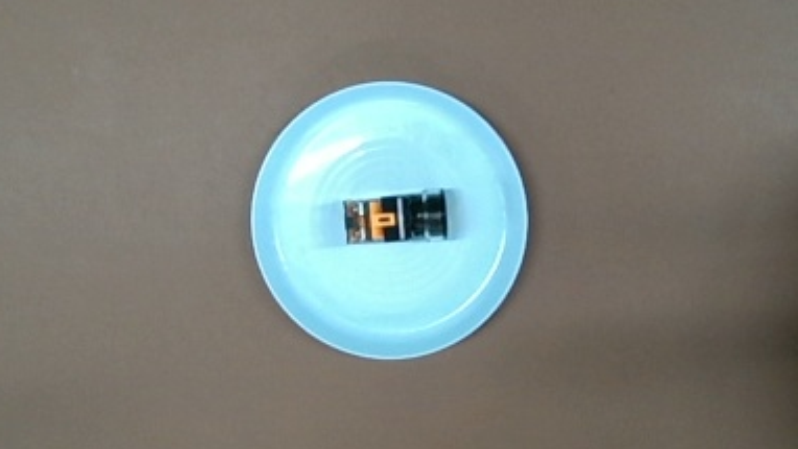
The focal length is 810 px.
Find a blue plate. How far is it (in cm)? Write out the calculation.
Pixel: (385, 136)
Edge pixels: (251, 220), (527, 220)
Size in pixels = 527 − 251 = 276 px
Real size ≈ 18.7 cm
Depth = focal length × real size / size in pixels = 810 × 18.7 / 276 = 54.9 cm
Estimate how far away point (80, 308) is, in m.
0.583
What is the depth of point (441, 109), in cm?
53.5
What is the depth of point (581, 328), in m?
0.559
